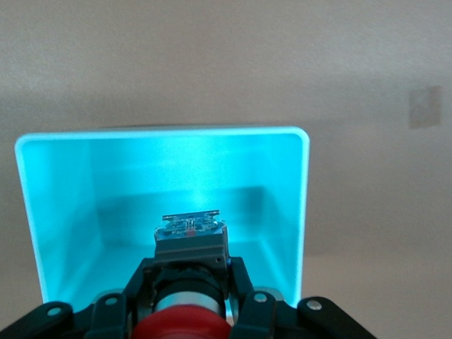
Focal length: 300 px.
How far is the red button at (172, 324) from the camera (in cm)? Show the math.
True size ≈ 3.0 cm
Endpoints: (139, 324), (227, 324)
Size in pixels = 227 - 139 = 88 px
Depth = focal length * true size / size in pixels = 300 * 3.0 / 88 = 10.2 cm
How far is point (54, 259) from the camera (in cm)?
17.8
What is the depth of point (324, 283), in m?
0.257
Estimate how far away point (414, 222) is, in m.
0.247
